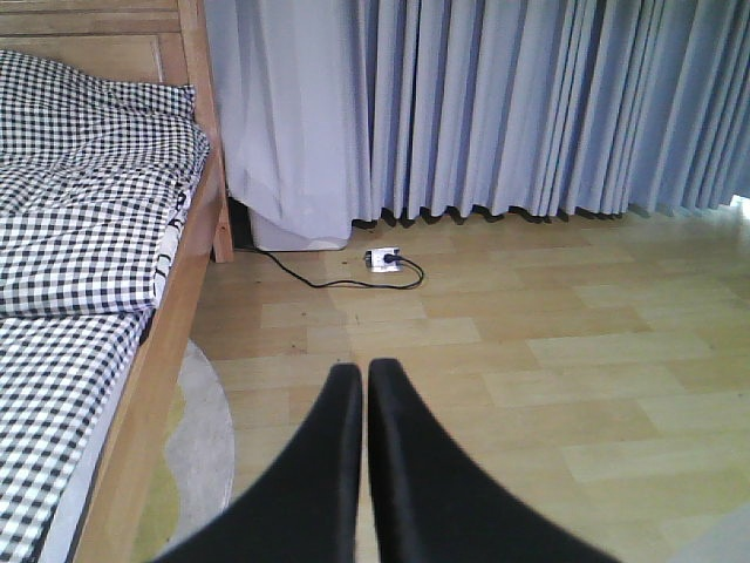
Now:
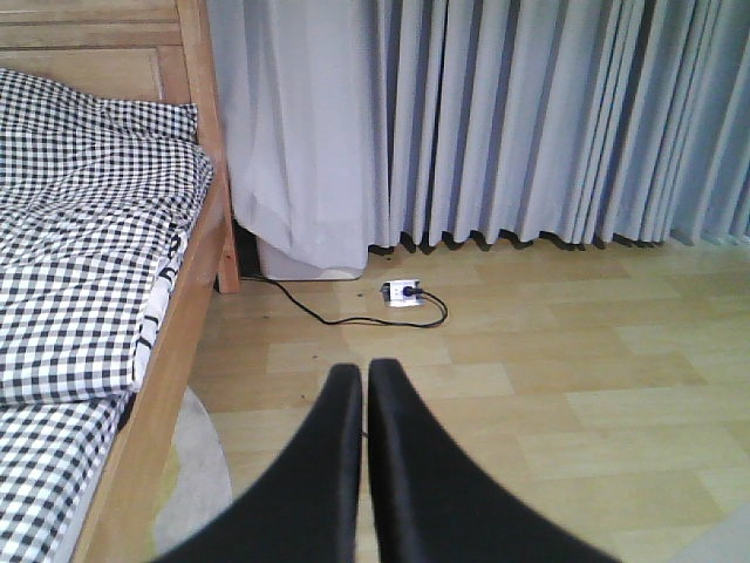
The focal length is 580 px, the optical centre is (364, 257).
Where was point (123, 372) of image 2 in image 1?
[146, 289]
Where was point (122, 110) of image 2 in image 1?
[127, 91]
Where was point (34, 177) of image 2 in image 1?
[51, 148]
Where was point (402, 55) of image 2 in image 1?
[380, 42]
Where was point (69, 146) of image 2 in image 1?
[81, 120]
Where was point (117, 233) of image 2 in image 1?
[133, 187]
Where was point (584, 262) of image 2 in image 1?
[549, 232]
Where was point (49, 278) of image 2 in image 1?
[80, 218]
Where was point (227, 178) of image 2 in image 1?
[222, 155]
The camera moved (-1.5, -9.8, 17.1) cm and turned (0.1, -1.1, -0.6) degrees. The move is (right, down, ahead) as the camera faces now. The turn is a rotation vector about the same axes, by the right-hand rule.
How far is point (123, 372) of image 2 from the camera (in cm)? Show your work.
Same point in image 1: (146, 289)
Lens distortion: small
Without the rotation = (146, 289) rotated by (-0.1, 1.1, 0.6) degrees = (158, 288)
Disparity in y = 288 - 372 = -84 px
Pixels from centre = 288 - 257 = 31 px
Depth = (focal length * move down - pixels from centre * move ahead) / disparity = (580 * (-9.8) - 31 * 17.1) / (-84) = (-5684 - 530.1) / (-84) = -6214.1 / (-84) = 74.0 cm
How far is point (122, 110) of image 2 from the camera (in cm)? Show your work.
Same point in image 1: (127, 91)
Lens distortion: small
Without the rotation = (127, 91) rotated by (-0.1, 1.1, 0.6) degrees = (142, 91)
Disparity in x = 142 - 122 = 20 px
Pixels from centre = 142 - 364 = -222 px
Depth = (focal length * move right - pixels from centre * move ahead) / disparity = (580 * (-1.5) - (-222) * 17.1) / 20 = (-870 - (-3796.2)) / 20 = 2926.2 / 20 = 146.3 cm
